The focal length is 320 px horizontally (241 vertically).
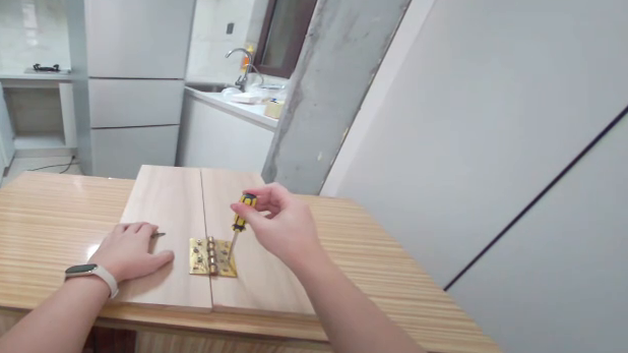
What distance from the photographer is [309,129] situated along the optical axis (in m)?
1.00

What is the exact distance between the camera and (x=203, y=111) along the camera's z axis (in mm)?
1625

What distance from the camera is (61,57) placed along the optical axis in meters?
1.97

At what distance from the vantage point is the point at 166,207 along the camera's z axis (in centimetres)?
61.3

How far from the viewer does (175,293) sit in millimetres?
419

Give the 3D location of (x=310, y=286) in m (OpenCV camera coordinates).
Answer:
(-0.005, 0.155, 0.370)

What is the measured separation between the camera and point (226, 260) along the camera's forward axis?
0.51 m

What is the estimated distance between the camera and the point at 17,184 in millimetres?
556

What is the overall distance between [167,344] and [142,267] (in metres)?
0.15

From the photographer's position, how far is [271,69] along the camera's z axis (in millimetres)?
2337

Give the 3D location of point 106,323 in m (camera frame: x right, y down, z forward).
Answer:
(-0.257, 0.263, 0.356)

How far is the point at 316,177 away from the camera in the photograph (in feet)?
3.38

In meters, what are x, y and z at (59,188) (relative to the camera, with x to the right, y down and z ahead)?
(-0.572, 0.038, 0.597)
